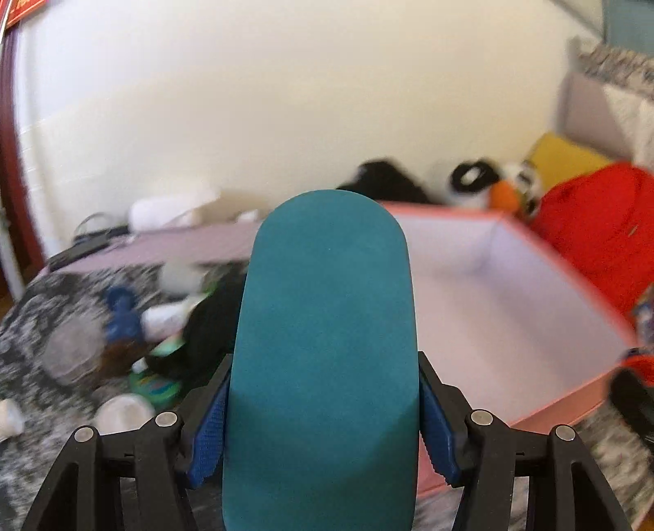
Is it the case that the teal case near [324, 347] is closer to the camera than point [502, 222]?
yes
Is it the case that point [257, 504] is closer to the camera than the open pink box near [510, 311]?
yes
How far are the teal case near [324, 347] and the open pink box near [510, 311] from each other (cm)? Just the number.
44.9
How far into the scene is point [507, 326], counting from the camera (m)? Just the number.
0.385
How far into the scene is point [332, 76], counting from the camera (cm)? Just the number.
53.3
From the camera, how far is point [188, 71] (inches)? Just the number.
18.1
